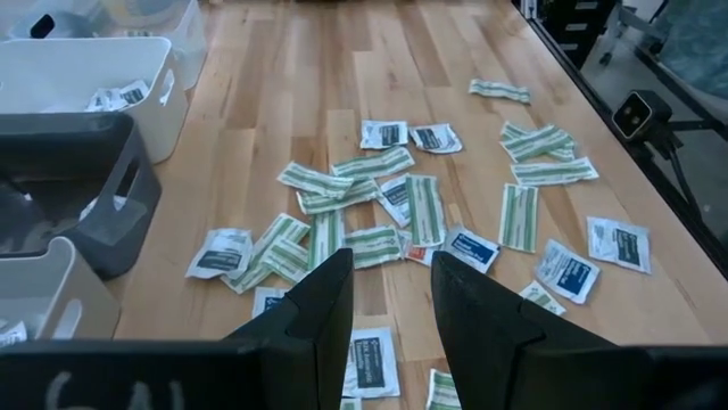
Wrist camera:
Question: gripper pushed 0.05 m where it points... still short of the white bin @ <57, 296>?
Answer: yep

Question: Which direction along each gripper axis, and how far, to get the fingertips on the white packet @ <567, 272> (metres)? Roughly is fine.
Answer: The white packet @ <567, 272> is 0.17 m to the right, 0.11 m down and 0.20 m forward.

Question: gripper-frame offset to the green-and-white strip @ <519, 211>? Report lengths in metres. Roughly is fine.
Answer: The hand-frame displacement from the fingertips to the green-and-white strip @ <519, 211> is 0.15 m to the right, 0.08 m down and 0.26 m forward.

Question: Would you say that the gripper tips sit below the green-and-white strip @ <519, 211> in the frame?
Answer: Yep.

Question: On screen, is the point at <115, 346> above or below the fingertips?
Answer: The point at <115, 346> appears below the fingertips in the 2D image.

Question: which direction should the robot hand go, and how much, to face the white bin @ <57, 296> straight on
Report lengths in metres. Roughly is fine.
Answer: Needs 0.20 m to the left and 0.07 m down to point at the white bin @ <57, 296>.

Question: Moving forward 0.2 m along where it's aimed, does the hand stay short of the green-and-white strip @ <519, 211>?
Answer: yep

